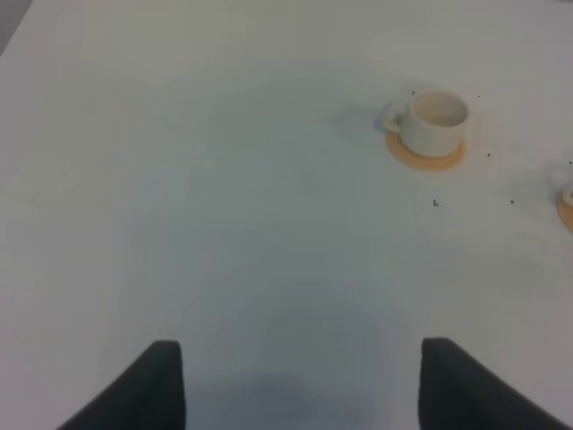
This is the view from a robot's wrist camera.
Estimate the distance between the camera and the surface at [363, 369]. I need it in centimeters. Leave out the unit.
37.2

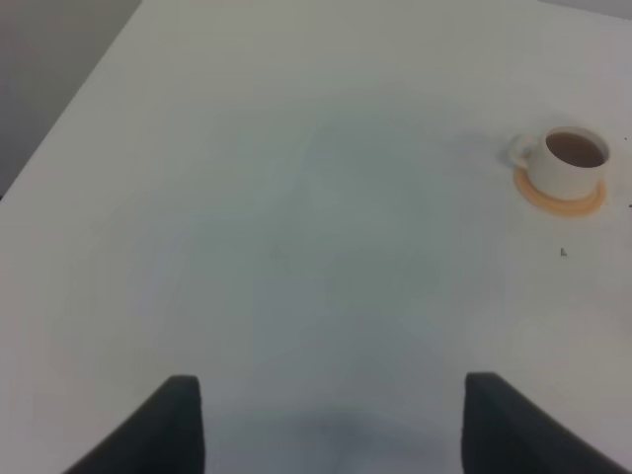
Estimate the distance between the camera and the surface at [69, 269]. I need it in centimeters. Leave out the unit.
42.6

